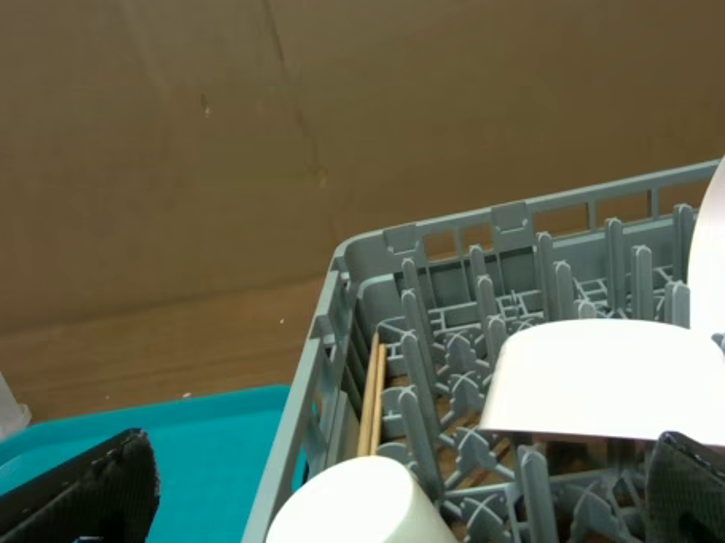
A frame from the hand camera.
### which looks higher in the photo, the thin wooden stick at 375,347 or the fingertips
the thin wooden stick at 375,347

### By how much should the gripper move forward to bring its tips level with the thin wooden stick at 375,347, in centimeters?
28.8 centimeters

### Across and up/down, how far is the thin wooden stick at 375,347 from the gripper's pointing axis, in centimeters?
left by 2.2 centimeters; down by 16.4 centimeters

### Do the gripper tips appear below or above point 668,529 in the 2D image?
above

